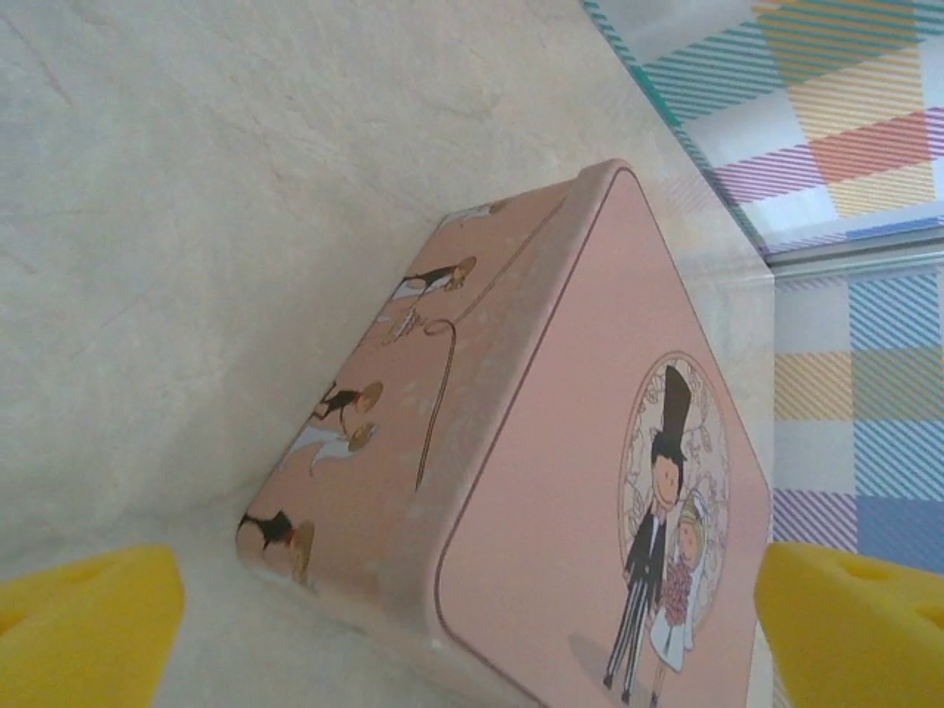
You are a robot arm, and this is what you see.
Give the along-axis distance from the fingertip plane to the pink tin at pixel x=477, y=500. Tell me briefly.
4.1 centimetres forward.

